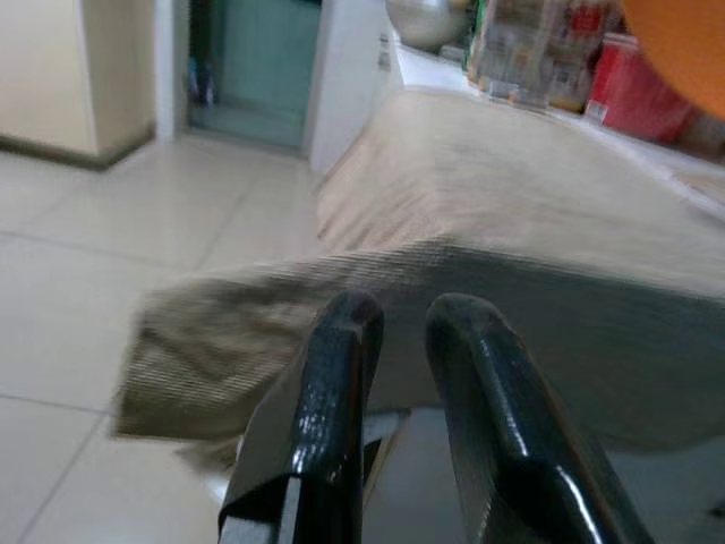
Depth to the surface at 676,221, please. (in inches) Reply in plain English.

Around 9.8 inches.

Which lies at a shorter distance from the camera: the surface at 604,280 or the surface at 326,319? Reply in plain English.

It looks like the surface at 326,319 is nearer.

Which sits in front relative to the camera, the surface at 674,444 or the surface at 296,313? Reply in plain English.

the surface at 296,313

